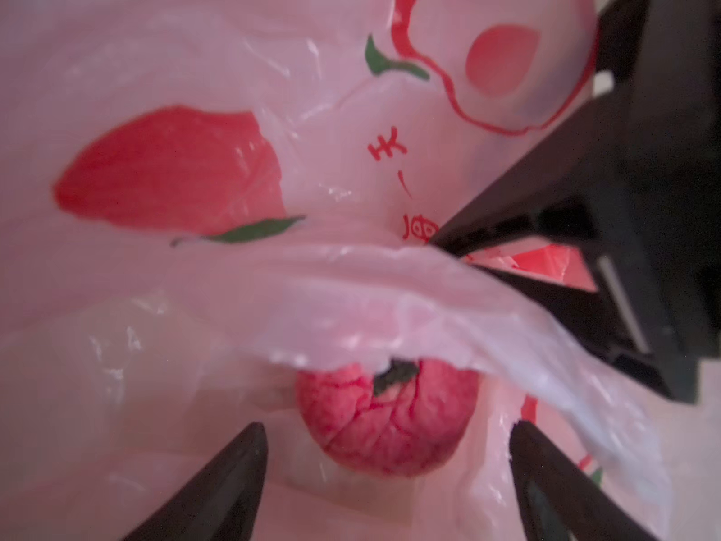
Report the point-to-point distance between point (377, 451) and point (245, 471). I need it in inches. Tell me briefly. About 1.6 inches apart.
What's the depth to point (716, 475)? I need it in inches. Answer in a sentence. The depth is 5.8 inches.
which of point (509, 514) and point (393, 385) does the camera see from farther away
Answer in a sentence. The more distant is point (509, 514).
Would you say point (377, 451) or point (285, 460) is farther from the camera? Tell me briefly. Point (285, 460), by depth.
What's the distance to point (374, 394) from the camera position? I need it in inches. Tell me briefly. Around 4.1 inches.
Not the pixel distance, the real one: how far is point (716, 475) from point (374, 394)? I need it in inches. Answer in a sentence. It's about 7.9 inches.
